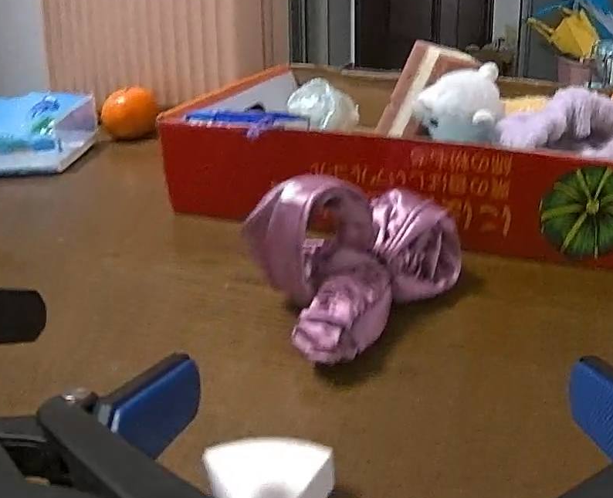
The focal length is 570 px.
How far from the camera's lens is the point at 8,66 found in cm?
331.5

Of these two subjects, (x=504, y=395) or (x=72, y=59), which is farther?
(x=72, y=59)

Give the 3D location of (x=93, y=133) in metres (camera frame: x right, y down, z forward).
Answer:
(-0.233, -0.120, 0.583)

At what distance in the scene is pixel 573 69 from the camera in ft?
7.788

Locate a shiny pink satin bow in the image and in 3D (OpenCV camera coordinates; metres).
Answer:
[355,259], at (0.023, 0.005, 0.268)

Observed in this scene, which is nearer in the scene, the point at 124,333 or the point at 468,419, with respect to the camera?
the point at 468,419

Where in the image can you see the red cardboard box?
(386, 178)

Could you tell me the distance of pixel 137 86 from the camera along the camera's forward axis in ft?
1.950

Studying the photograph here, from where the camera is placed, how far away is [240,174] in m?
0.372

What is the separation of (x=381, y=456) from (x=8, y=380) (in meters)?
0.180

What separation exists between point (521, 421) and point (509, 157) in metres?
0.151

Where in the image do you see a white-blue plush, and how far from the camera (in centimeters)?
[459, 109], 35.6 centimeters

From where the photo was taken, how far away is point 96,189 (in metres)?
0.468

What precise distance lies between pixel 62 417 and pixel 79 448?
12 mm

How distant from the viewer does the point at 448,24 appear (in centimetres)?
445.6

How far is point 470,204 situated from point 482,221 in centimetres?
1.3

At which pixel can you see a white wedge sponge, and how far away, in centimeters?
[270,475], 17.1 centimeters

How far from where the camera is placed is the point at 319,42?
3.866 metres

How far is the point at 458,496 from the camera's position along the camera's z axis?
0.599 ft

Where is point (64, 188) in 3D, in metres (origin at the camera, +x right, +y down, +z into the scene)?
(-0.216, -0.051, 0.476)

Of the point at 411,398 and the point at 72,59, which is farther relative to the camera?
the point at 72,59
